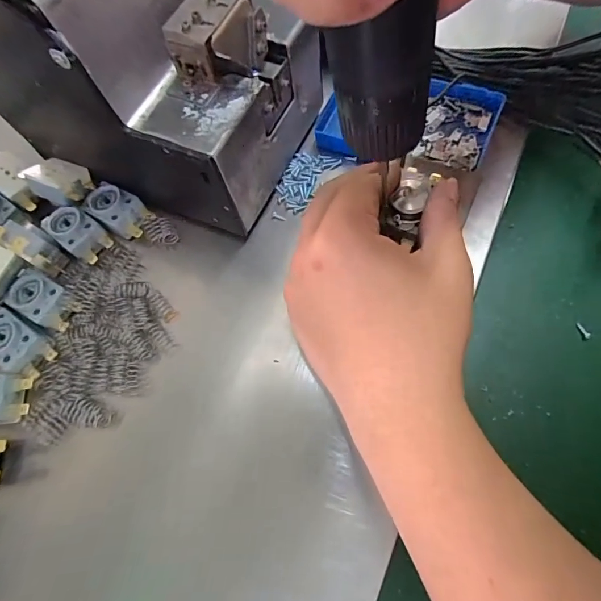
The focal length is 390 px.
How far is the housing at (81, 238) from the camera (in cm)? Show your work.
Opposite edges: (46, 216), (96, 262)
Real size ≈ 4.6 cm
Size in the image = √((96 − 46)² + (262 − 216)²) = 68 px
Depth = focal length × real size / size in the image = 390 × 4.6 / 68 = 26.4 cm
